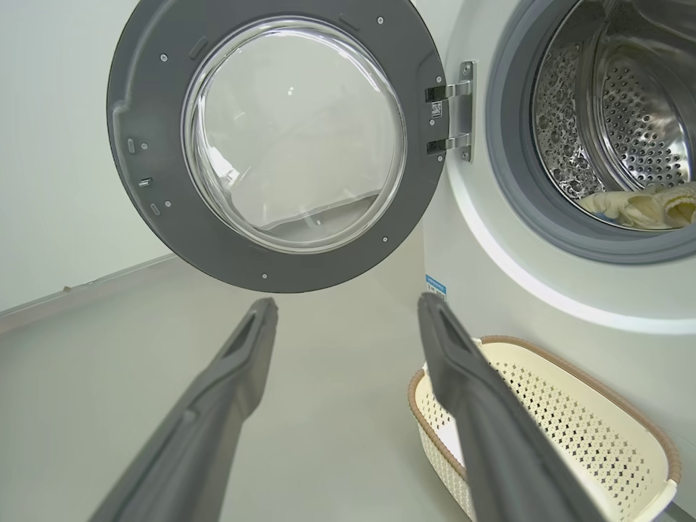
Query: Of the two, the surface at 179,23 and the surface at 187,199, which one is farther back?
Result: The surface at 187,199.
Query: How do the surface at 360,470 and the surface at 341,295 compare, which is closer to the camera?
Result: The surface at 360,470.
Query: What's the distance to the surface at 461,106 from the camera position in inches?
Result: Approx. 21.0 inches.
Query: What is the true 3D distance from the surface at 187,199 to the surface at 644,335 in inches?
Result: Approx. 22.7 inches.
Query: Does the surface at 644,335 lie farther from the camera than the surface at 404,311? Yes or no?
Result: No.
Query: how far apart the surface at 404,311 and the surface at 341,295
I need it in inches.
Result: Approx. 7.6 inches.
